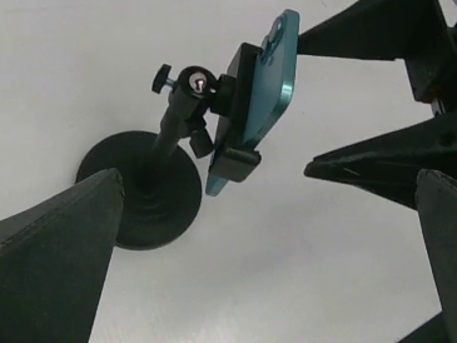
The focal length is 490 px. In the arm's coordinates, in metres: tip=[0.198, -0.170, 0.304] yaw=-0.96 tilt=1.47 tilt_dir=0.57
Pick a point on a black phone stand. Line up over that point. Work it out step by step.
Black phone stand: pixel (140, 192)
Where the gripper would land: (123, 338)
Offset right in the image: about -0.007 m (measured in the arm's xy plane; from this camera angle, the point appears right of the landing spot)
Offset up in the image: about 0.116 m
Image right, in the arm's axes = (cos(yaw), sin(yaw)) = (cos(-0.96), sin(-0.96)) = (0.574, -0.819)
Image up, in the arm's axes = (-sin(yaw), cos(yaw)) = (0.819, 0.574)
Move = offset right * image right + offset up * image up = -0.007 * (0.574, -0.819) + 0.116 * (0.819, 0.574) = (0.091, 0.072) m
New position = tip + move = (0.198, -0.170) + (0.091, 0.072) = (0.289, -0.098) m
Distance to move = sqrt(0.091^2 + 0.072^2) = 0.116 m
Lined up already (within 0.02 m)? 0.116 >= 0.02, so no
